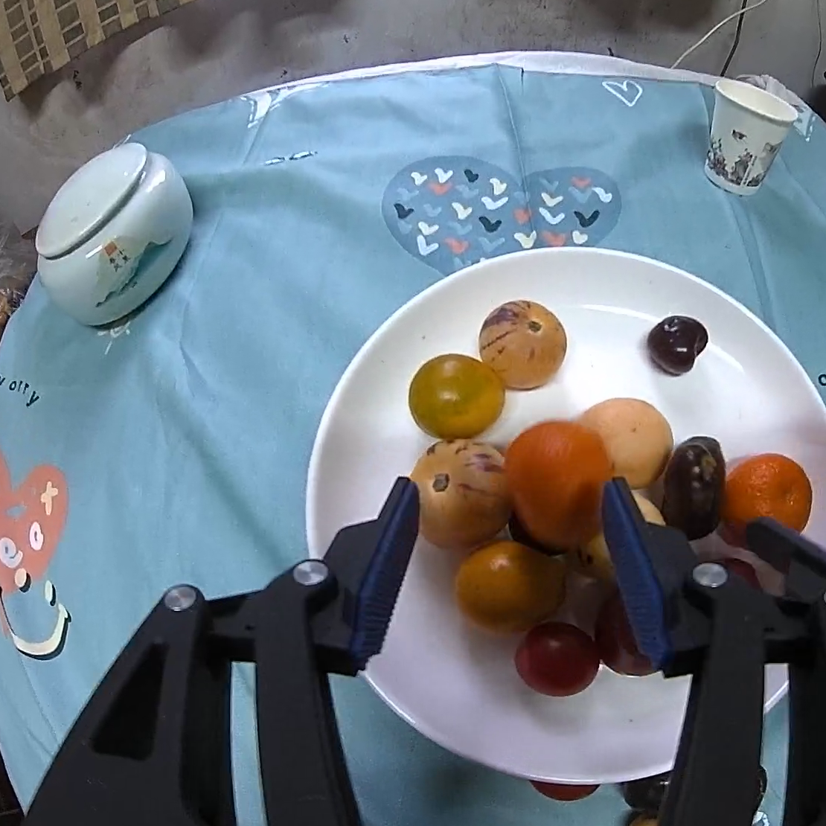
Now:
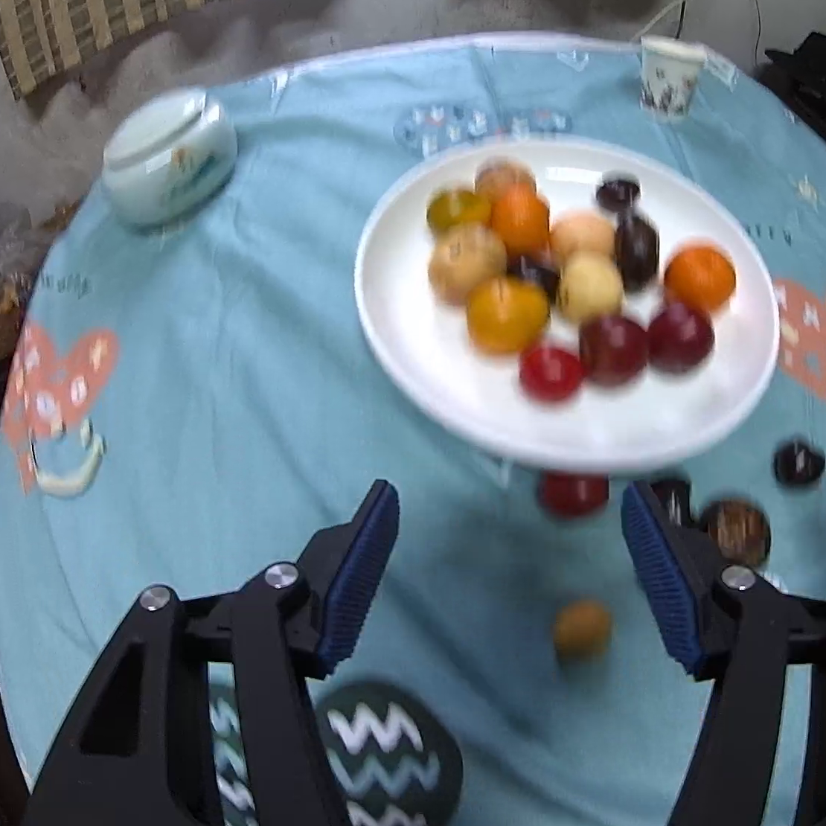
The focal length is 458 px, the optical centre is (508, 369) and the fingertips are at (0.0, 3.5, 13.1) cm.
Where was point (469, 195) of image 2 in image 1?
[470, 368]
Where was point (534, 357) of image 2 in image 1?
[538, 647]
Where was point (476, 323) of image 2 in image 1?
[466, 599]
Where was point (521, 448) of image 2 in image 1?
[508, 768]
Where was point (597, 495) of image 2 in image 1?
[587, 791]
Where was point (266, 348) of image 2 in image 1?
[213, 549]
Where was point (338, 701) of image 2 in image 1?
out of view
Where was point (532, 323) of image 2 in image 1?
[539, 609]
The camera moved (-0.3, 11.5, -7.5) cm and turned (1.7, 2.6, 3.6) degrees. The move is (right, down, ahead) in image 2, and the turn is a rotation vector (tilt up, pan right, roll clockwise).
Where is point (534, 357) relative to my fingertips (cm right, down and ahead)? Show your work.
Same point in image 1: (538, 647)
Lens distortion: too large to triangulate
Estimated depth ~ 21.8 cm
Right of the camera = (x - centre x) * depth / focal length = (534 - 508) * 21.8 / 458 = 1.2 cm
Down from the camera = (y - centre y) * depth / focal length = (357 - 369) * 21.8 / 458 = -0.6 cm
From the fingertips = (right, down, depth) - fingertips = (1.2, -0.6, 21.8) - (0.0, 3.5, 13.1) = (1.2, -4.1, 8.7) cm
Would the fingertips close on that exact spot? no
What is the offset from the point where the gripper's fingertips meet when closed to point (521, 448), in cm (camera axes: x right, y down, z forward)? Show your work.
Same point in image 1: (508, 768)
Lens distortion: too large to triangulate
Estimated depth ~ 19.2 cm
Right of the camera = (x - centre x) * depth / focal length = (521 - 508) * 19.2 / 458 = 0.5 cm
Down from the camera = (y - centre y) * depth / focal length = (448 - 369) * 19.2 / 458 = 3.3 cm
From the fingertips = (right, down, depth) - fingertips = (0.5, 3.3, 19.2) - (0.0, 3.5, 13.1) = (0.5, -0.2, 6.1) cm
Would the fingertips close on that exact spot? no
